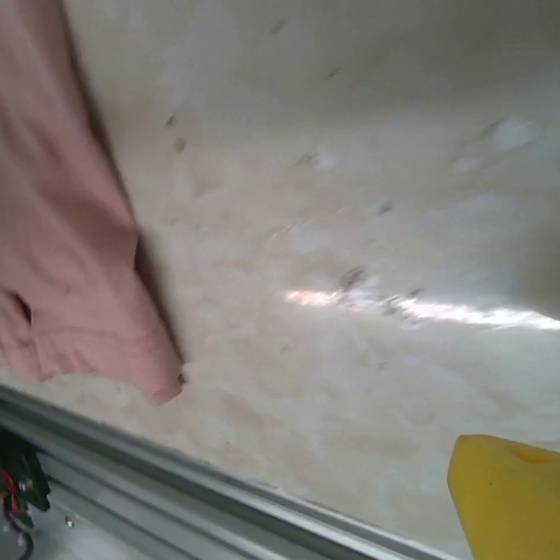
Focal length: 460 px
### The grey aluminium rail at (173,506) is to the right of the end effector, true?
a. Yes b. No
b

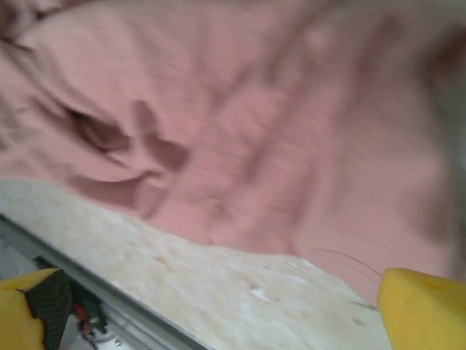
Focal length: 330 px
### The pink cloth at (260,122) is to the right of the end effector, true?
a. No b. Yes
b

